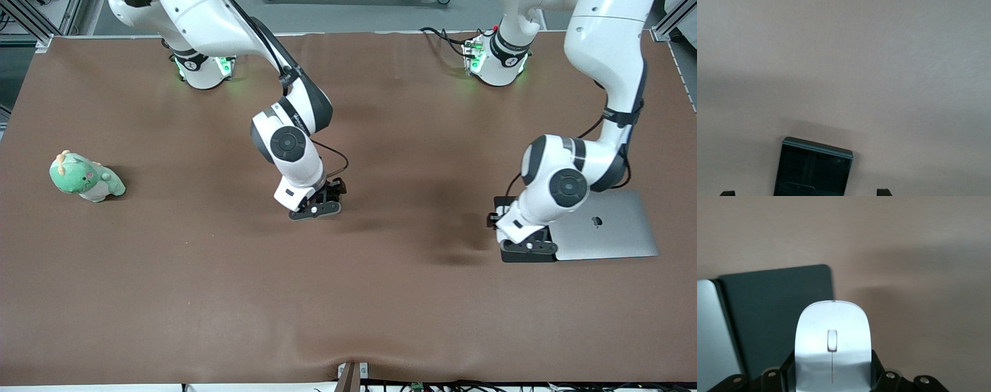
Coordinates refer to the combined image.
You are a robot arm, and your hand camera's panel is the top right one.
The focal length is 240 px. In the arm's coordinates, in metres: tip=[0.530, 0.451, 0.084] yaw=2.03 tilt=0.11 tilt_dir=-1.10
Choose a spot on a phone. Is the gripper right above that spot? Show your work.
Phone: pixel (812, 181)
Spot straight below the gripper: (818, 160)
Error right in the picture ≈ -0.007 m
Error up in the picture ≈ -0.023 m
Picture right, in the arm's axes = (cos(yaw), sin(yaw)) = (cos(2.03), sin(2.03)) = (-0.443, 0.896)
Picture up, in the arm's axes = (-sin(yaw), cos(yaw)) = (-0.896, -0.443)
Move = error right · picture right + error up · picture up = -0.007 · (-0.443, 0.896) + (-0.023) · (-0.896, -0.443) = (0.024, 0.004) m
Target = tip + move = (0.530, 0.451) + (0.024, 0.004) = (0.554, 0.455) m
Length of the move = √(0.024² + 0.004²) = 0.024 m
Lined up (within 0.02 m)? 0.024 ≥ 0.02, so no
